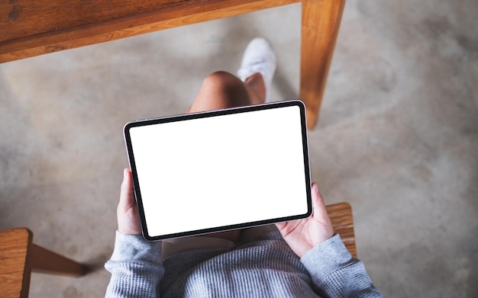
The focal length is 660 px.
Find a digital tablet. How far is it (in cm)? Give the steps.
Position in the image: (221, 169)
Endpoints: (134, 181), (308, 155)
Apparent size = sqrt((308 - 134)^2 + (181 - 155)^2) = 176 px
True size: about 25.8 cm
Depth = focal length * true size / apparent size = 660 * 25.8 / 176 = 96.8 cm
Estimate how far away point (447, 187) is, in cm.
139.5
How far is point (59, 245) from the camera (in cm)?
137.1
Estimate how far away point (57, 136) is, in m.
1.437
